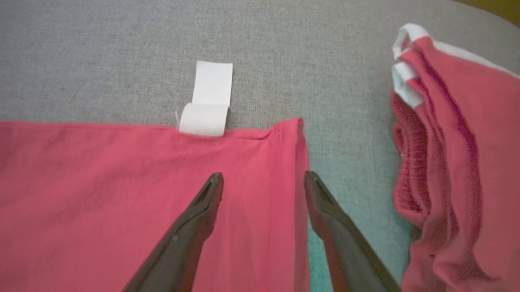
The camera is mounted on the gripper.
Looking at the image, the white tag is positioned relative to the garment at column 102, row 181 in this vertical direction: up.
The white tag, compared to the garment at column 102, row 181, appears on the right side in the image.
